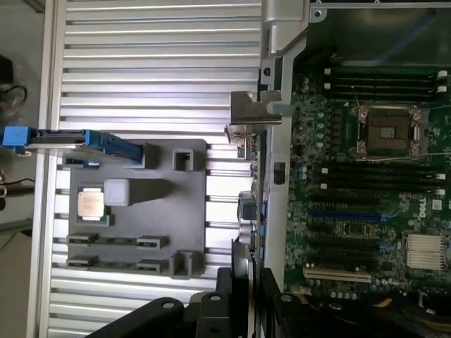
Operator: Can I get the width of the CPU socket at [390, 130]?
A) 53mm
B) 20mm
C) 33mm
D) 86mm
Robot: D
